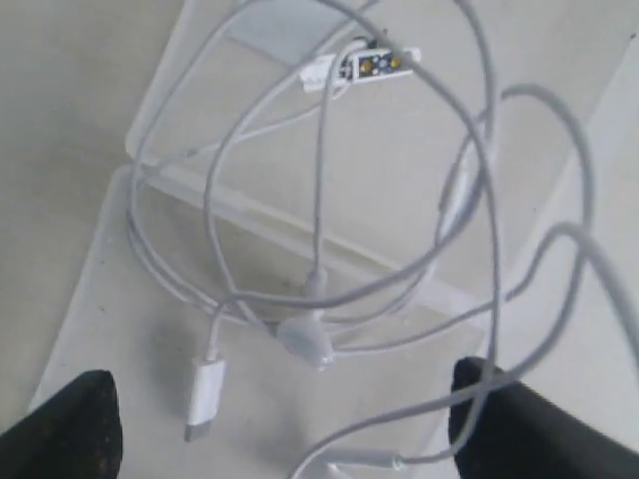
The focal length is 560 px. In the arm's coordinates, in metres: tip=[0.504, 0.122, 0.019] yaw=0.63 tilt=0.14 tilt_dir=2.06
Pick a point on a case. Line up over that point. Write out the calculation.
Case: pixel (96, 340)
Where the gripper would land: (275, 341)
Gap right in the picture ≈ -0.050 m
Gap up in the picture ≈ -0.001 m
Picture right, in the arm's axes = (cos(yaw), sin(yaw)) = (cos(0.63), sin(0.63)) = (0.808, 0.589)
Picture up, in the arm's axes = (-sin(yaw), cos(yaw)) = (-0.589, 0.808)
Move = gap right × picture right + gap up × picture up = -0.050 × (0.808, 0.589) + (-0.001) × (-0.589, 0.808) = (-0.040, -0.030) m
New position = tip + move = (0.504, 0.122) + (-0.040, -0.030) = (0.464, 0.092) m
Distance to move = √((-0.040)² + (-0.030)²) = 0.050 m
Lined up already (within 0.02 m)? 0.050 ≥ 0.02, so no
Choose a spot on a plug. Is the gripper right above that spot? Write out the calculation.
Plug: pixel (203, 399)
Where the gripper would land: (275, 341)
Gap right in the picture ≈ -0.020 m
Gap up in the picture ≈ -0.017 m
Picture right, in the arm's axes = (cos(yaw), sin(yaw)) = (cos(0.63), sin(0.63)) = (0.808, 0.589)
Picture up, in the arm's axes = (-sin(yaw), cos(yaw)) = (-0.589, 0.808)
Move = gap right × picture right + gap up × picture up = -0.020 × (0.808, 0.589) + (-0.017) × (-0.589, 0.808) = (-0.006, -0.026) m
New position = tip + move = (0.504, 0.122) + (-0.006, -0.026) = (0.498, 0.096) m
Distance to move = √((-0.006)² + (-0.026)²) = 0.027 m
Lined up (within 0.02 m)? 0.027 ≥ 0.02, so no
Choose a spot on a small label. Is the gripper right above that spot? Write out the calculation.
Small label: pixel (367, 67)
Where the gripper would land: (275, 341)
Gap right in the picture ≈ 0.021 m
Gap up in the picture ≈ 0.073 m
Picture right, in the arm's axes = (cos(yaw), sin(yaw)) = (cos(0.63), sin(0.63)) = (0.808, 0.589)
Picture up, in the arm's axes = (-sin(yaw), cos(yaw)) = (-0.589, 0.808)
Move = gap right × picture right + gap up × picture up = 0.021 × (0.808, 0.589) + 0.073 × (-0.589, 0.808) = (-0.026, 0.071) m
New position = tip + move = (0.504, 0.122) + (-0.026, 0.071) = (0.478, 0.193) m
Distance to move = √((-0.026)² + 0.071²) = 0.076 m
Lined up (within 0.02 m)? 0.076 ≥ 0.02, so no
